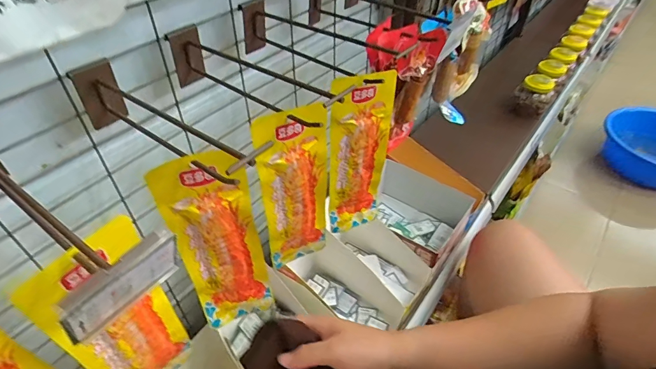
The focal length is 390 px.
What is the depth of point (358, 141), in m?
0.467
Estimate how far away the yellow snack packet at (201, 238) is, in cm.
37.2
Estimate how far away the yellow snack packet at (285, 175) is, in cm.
42.4
